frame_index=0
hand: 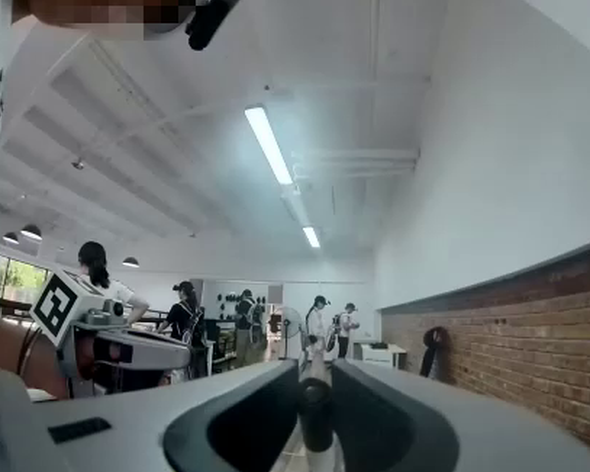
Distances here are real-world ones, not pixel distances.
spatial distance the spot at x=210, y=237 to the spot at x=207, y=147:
3.4 m.
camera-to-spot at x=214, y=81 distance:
2.0 m.
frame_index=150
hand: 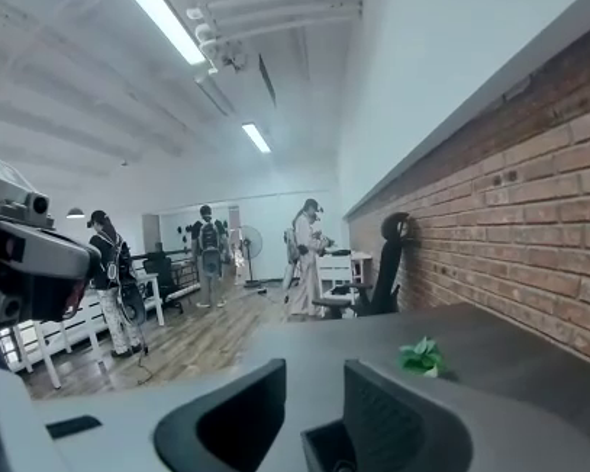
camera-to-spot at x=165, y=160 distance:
4.8 m.
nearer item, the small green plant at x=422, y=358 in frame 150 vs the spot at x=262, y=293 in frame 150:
The small green plant at x=422, y=358 in frame 150.
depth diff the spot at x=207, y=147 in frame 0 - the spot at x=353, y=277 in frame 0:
-2.1 m.
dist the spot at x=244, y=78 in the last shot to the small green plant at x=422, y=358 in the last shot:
3.0 m.
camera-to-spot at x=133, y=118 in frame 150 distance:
3.4 m.
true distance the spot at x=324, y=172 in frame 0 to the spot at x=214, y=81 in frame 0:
1.5 m.
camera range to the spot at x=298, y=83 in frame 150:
2.8 m.
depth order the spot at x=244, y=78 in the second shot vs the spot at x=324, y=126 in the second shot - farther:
The spot at x=324, y=126 in the second shot.
